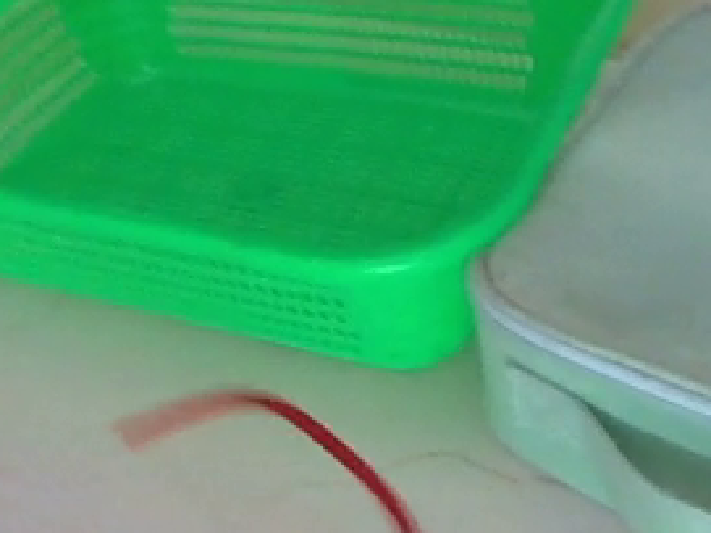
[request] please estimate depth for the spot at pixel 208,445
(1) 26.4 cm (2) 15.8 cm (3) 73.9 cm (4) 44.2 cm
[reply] 4
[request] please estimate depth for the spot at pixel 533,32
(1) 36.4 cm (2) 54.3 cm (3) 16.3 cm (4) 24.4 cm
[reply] 2
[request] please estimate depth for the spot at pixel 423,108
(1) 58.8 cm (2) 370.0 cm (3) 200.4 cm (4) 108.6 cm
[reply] 1
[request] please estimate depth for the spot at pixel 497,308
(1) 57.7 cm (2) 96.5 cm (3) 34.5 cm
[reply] 3
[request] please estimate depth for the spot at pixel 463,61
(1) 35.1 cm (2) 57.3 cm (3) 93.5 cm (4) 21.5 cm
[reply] 2
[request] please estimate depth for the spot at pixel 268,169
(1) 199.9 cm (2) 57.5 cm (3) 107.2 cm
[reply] 2
